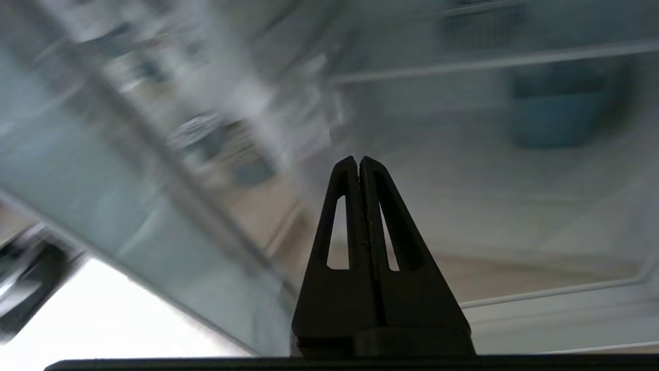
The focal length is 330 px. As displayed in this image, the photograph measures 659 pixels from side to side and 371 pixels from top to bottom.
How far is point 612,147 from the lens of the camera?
1.121 feet

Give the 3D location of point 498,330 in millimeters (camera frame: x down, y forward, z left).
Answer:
(143, 333, -168)

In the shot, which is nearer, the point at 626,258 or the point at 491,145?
the point at 626,258

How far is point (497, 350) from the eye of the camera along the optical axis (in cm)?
32.8

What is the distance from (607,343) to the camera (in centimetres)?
29.1

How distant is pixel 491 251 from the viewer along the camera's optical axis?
13.59 inches

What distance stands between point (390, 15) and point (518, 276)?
335 millimetres

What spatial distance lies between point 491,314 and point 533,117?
21.2 centimetres

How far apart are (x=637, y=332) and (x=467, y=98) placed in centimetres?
30.8

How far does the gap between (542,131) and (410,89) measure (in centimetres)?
18.1

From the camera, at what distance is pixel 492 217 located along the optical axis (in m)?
0.36

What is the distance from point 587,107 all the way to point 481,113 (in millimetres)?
131

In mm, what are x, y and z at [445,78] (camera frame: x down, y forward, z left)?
(-146, 452, -155)

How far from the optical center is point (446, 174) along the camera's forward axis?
0.41 m

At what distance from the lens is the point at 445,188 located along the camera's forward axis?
0.40 m

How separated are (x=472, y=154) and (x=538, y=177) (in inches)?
3.10

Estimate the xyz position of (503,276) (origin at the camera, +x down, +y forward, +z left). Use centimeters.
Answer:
(9.7, 36.0, -18.7)

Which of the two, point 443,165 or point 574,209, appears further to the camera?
point 443,165

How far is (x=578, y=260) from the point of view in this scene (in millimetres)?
329

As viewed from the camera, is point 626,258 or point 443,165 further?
point 443,165

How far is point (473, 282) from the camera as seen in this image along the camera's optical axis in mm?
369
